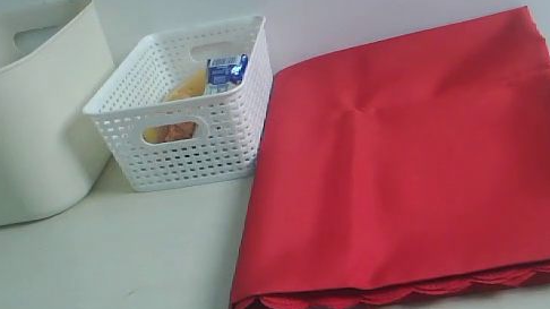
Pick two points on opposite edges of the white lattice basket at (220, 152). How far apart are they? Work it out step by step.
Actual span ≈ 18.2 cm
Opposite edges: (93, 122), (270, 92)
Span in pixels = sqrt((270 - 93)^2 + (122 - 92)^2) = 180 px
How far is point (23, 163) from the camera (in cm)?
49.0
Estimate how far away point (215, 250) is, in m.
0.44
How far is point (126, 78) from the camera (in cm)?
57.2
